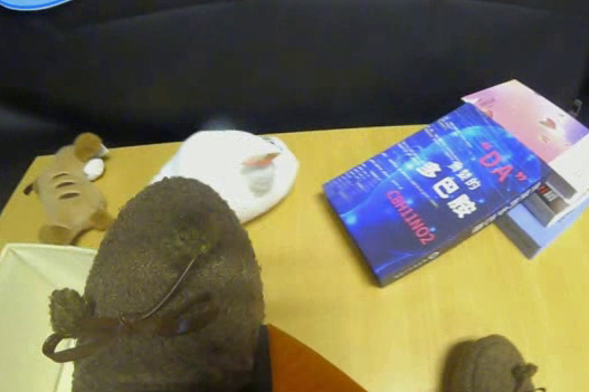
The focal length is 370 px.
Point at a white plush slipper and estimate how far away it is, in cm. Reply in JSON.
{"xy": [244, 171], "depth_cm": 43.3}
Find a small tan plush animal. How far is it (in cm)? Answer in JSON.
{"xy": [70, 190], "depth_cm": 53.7}
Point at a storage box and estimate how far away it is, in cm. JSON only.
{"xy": [3, 369], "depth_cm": 27.1}
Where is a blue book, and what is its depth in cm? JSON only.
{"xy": [433, 196], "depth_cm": 40.2}
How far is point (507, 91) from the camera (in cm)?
49.7
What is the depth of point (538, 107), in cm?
44.8
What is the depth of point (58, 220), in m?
0.51
